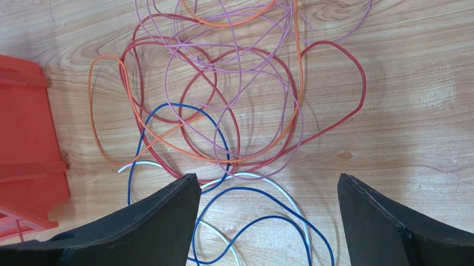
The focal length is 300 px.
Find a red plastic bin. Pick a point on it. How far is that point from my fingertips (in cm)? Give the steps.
Where the fingertips would meet: at (267, 183), depth: about 14.9 cm
Red plastic bin: at (22, 166), depth: about 25.5 cm
Forward = object depth - fingertip depth = 25.5 - 14.9 = 10.6 cm
Right of the fingertips: about -21.4 cm
Down from the fingertips: about -0.2 cm
Straight-line distance = sqrt(forward^2 + right^2 + down^2) = sqrt(10.6^2 + (-21.4)^2 + (-0.2)^2) = 23.9 cm
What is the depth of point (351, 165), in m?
0.20
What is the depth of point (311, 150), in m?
0.21
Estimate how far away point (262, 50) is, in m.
0.22
